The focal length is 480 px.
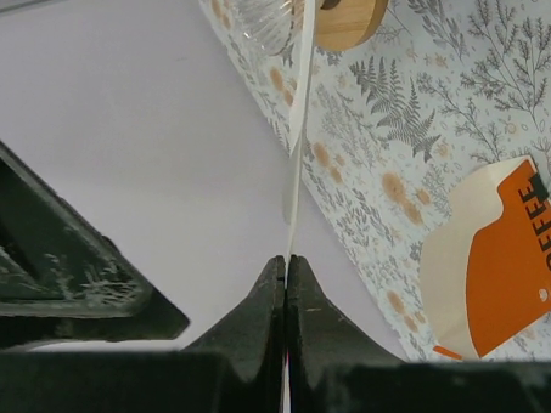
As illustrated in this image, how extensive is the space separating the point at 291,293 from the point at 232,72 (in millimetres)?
867

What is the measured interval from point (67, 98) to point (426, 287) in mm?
709

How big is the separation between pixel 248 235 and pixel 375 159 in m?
0.287

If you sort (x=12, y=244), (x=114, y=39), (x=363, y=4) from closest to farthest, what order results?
(x=12, y=244)
(x=363, y=4)
(x=114, y=39)

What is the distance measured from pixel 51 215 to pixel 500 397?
161 millimetres

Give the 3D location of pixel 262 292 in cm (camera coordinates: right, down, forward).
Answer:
(-0.3, 2.0, 11.4)

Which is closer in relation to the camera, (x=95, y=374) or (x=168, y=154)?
(x=95, y=374)

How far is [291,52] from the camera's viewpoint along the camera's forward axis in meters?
0.704

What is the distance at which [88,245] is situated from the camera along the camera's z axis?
0.162 m

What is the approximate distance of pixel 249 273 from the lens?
79.8cm

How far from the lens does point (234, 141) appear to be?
2.883 feet

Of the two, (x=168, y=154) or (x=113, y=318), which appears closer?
(x=113, y=318)

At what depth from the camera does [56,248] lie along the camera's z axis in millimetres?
161

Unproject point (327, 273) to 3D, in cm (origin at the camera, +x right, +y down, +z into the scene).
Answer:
(9.1, 11.6, 81.9)

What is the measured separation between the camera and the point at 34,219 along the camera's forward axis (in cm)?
16.3

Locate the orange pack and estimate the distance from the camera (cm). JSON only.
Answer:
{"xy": [512, 261], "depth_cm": 38.4}

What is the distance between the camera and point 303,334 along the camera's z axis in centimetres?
8.7

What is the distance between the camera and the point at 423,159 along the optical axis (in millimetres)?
537

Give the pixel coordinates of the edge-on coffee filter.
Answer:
[299, 97]

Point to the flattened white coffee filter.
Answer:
(297, 122)
